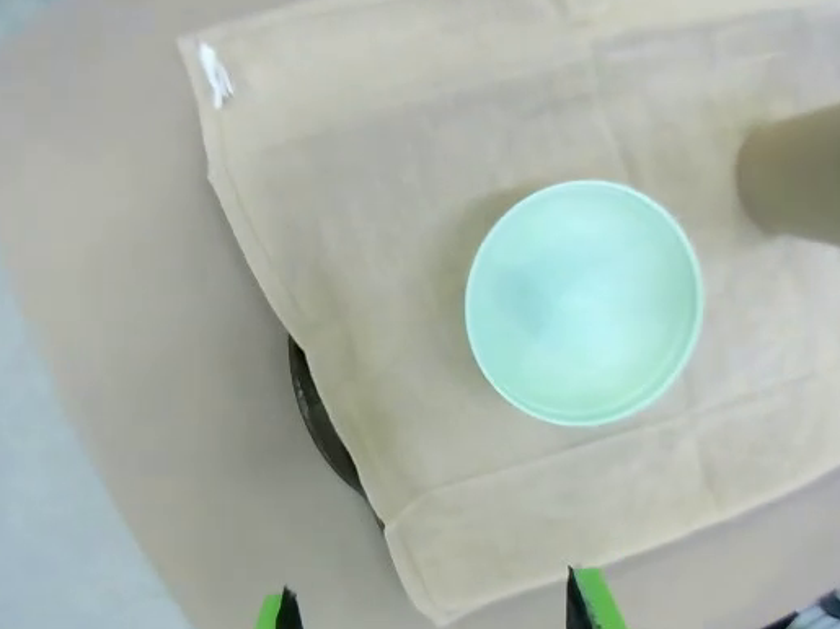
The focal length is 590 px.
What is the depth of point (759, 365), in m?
0.347
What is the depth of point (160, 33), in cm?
26.1
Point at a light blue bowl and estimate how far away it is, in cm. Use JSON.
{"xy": [584, 284], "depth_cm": 29.5}
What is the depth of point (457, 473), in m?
0.348
